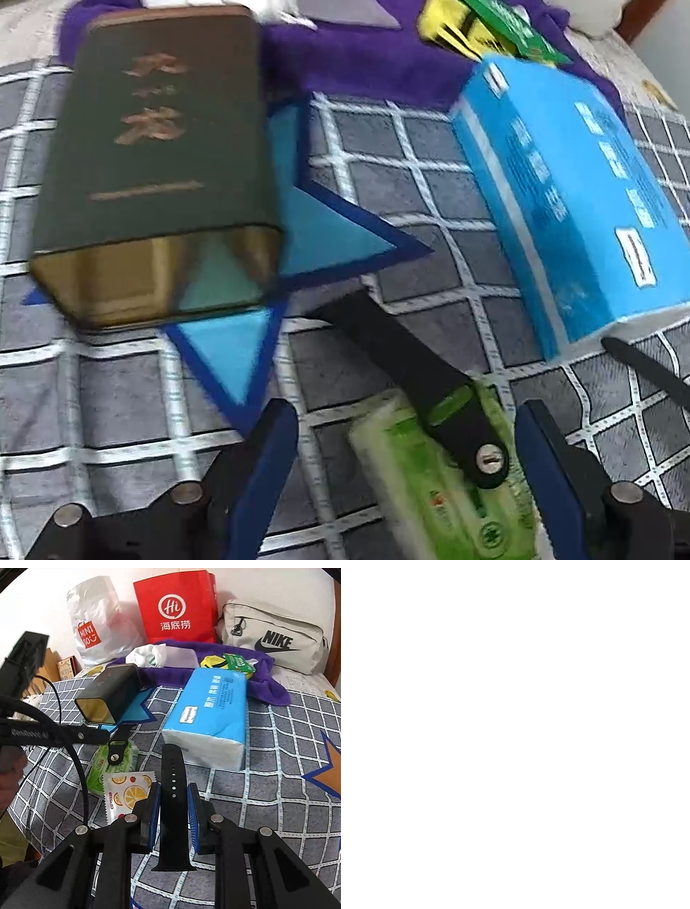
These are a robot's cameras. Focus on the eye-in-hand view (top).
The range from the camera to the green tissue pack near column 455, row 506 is 124 mm.
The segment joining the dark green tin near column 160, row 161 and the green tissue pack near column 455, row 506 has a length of 140 mm.
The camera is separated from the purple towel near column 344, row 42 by 202 mm.
